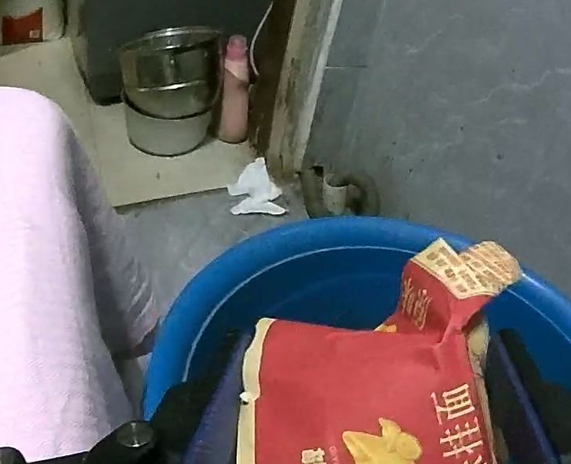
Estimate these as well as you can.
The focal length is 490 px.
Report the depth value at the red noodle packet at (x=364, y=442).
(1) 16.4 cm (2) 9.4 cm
2
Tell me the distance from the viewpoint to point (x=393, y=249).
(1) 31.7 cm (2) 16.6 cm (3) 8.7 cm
1
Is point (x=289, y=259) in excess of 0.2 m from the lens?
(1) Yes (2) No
1
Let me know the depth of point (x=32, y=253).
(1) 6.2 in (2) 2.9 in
1
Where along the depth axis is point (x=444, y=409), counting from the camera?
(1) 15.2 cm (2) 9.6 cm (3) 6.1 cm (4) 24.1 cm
2
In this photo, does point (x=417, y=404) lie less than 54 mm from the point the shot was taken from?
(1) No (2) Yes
1
